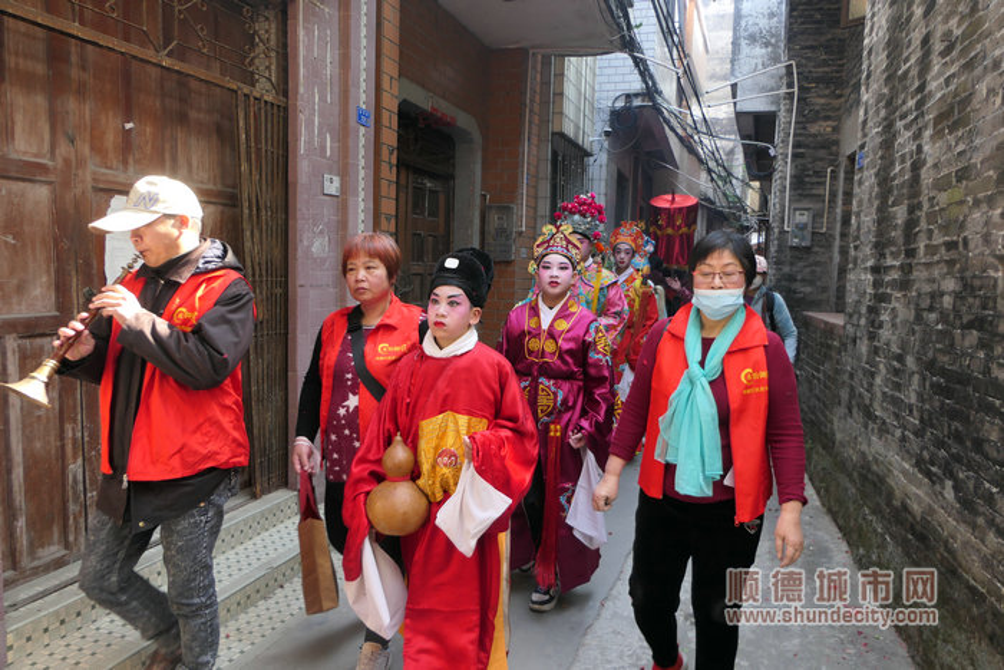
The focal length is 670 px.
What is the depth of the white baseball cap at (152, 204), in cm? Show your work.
Edges: (88, 226), (203, 211)
Real size ≈ 30.9 cm
Apparent size = √((203 - 88)² + (226 - 211)²) = 116 px
Distance from the camera = focal length · real size / apparent size = 670 · 30.9 / 116 = 178.5 cm
